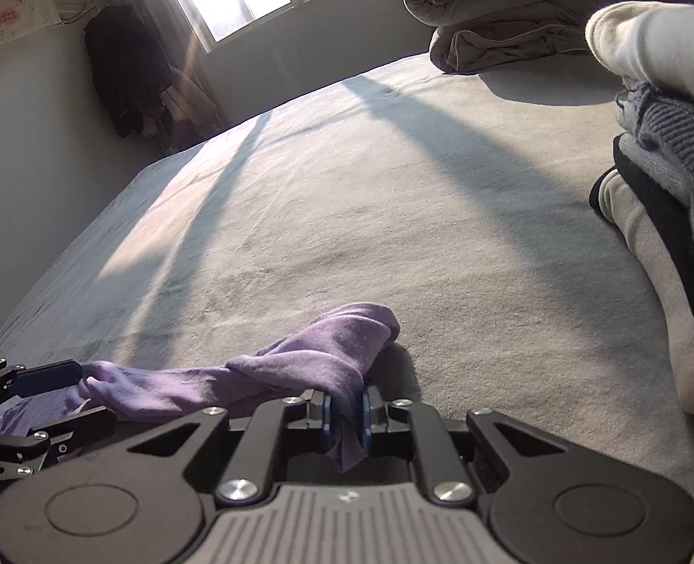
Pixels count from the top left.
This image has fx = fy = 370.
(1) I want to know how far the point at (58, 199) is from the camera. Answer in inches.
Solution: 62.0 inches
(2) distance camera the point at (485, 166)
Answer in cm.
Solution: 28.7 centimetres
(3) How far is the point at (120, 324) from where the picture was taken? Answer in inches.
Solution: 14.1 inches
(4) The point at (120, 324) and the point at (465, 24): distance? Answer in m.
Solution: 0.774 metres
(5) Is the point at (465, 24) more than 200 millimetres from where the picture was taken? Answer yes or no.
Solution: Yes
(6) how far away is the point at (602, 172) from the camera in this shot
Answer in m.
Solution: 0.215 metres
